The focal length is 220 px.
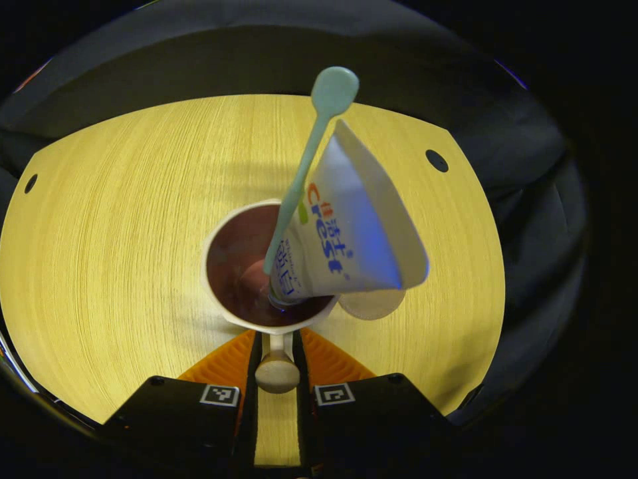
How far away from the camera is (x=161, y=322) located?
0.169 meters

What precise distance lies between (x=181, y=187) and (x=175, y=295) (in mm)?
149

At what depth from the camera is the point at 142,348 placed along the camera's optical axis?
5.95 inches

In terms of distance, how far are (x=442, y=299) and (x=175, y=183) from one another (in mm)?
403

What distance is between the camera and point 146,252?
7.31 inches

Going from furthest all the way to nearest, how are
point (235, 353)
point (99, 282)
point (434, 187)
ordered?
point (434, 187), point (99, 282), point (235, 353)

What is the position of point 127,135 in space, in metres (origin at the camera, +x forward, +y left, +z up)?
(0.216, 0.324, 0.221)

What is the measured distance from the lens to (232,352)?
3.64 inches

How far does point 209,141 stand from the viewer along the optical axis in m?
0.241

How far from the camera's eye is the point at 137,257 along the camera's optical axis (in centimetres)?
18.1

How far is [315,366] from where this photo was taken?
0.283ft

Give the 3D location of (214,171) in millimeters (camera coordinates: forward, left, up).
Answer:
(229, 127, 99)

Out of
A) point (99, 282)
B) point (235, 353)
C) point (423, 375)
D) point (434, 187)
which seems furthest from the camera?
point (434, 187)

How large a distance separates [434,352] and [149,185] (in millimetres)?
482

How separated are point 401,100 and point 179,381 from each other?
0.509m

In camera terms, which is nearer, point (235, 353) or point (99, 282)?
point (235, 353)

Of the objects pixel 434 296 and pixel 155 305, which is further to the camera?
pixel 434 296

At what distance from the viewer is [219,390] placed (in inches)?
2.19

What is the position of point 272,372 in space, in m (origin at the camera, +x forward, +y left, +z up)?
(0.080, 0.018, -0.071)

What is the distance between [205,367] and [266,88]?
1.388ft

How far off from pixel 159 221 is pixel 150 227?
15 mm

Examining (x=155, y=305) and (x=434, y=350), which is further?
(x=434, y=350)

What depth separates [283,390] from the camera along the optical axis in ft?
0.251
